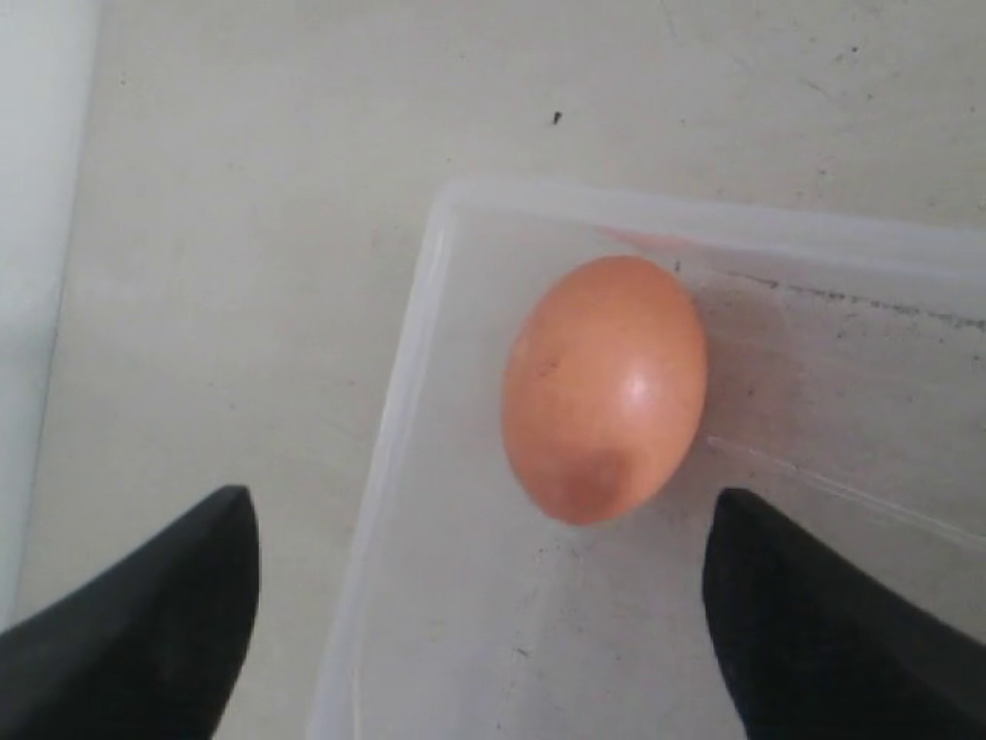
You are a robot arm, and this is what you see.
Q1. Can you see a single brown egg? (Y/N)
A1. Y

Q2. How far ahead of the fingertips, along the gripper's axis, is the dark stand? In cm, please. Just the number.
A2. Not in the image

